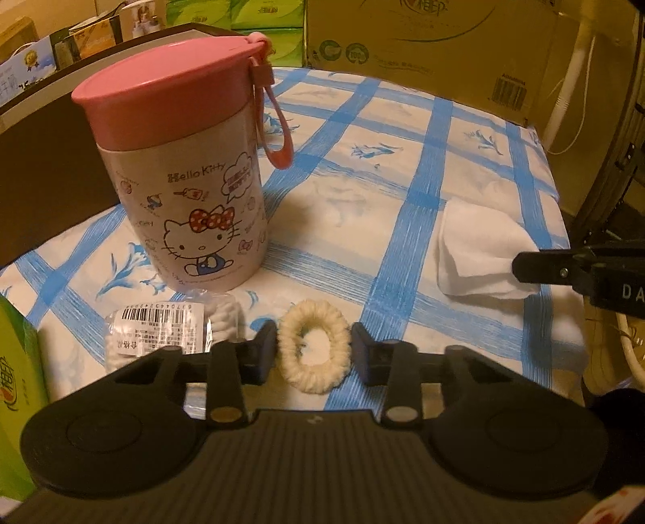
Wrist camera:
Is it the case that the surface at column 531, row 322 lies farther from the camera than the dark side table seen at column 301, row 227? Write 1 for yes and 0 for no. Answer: There isn't a dark side table in this view.
Identify whichever of the surface at column 110, row 193 and the surface at column 161, row 418 lies farther from the camera. Answer in a sentence. Answer: That's the surface at column 110, row 193.
At which pixel can you see the blue-checked cloth-covered table, and how far away, in millimetres? Answer: column 403, row 169, 272 mm
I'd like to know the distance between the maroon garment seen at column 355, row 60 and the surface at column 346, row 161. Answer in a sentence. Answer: I'd need a view that shows the maroon garment, and this one doesn't.
please estimate depth for the surface at column 496, row 211
Tell me briefly. Answer: 174 mm or so.
